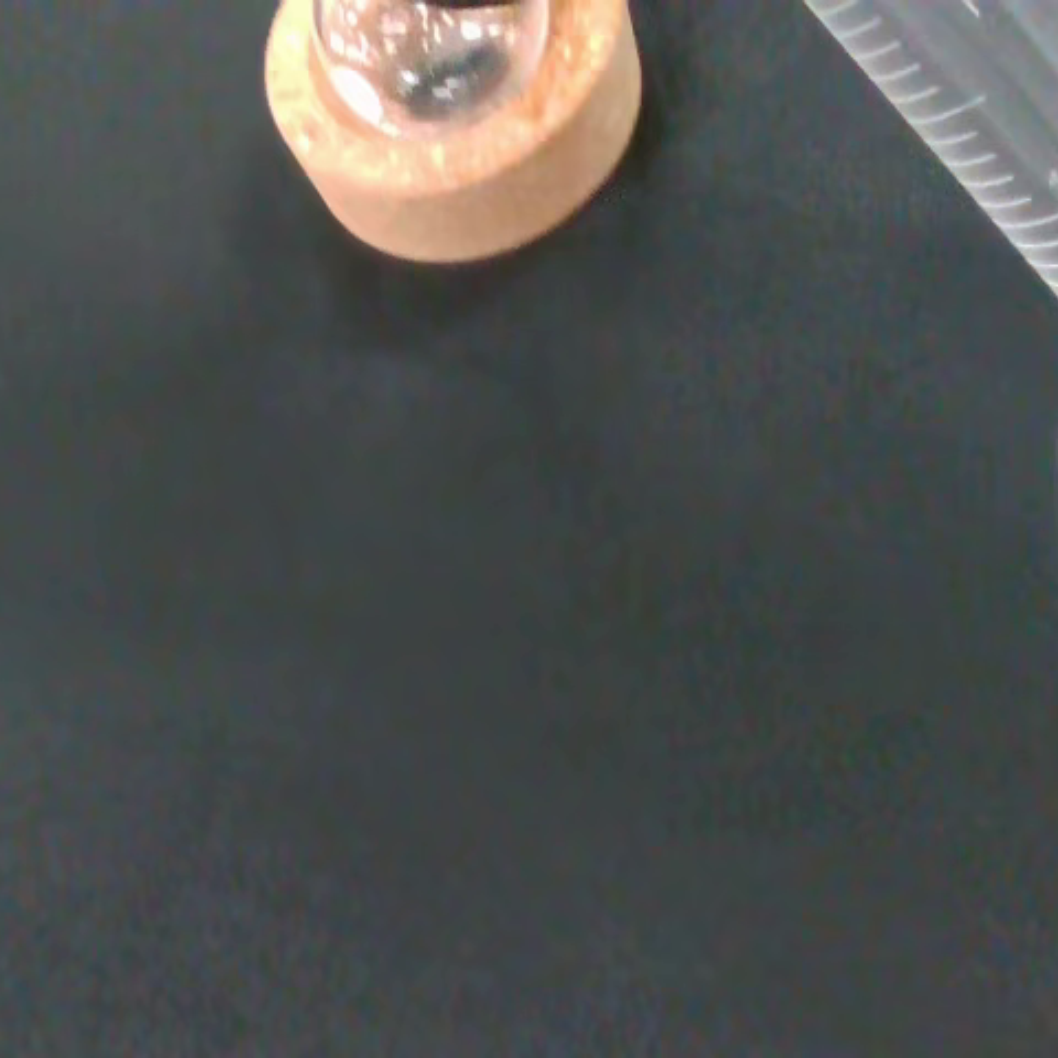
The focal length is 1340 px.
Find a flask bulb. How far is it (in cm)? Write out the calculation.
Pixel: (424, 51)
Edge pixels: (327, 69), (536, 69)
Size in the image = 536 − 327 = 209 px
Actual size ≈ 4.4 cm
Distance from the camera = focal length × actual size ÷ size in the image = 1340 × 4.4 ÷ 209 = 28.2 cm
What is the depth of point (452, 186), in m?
0.278
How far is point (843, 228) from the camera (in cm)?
27.7
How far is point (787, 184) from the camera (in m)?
0.284
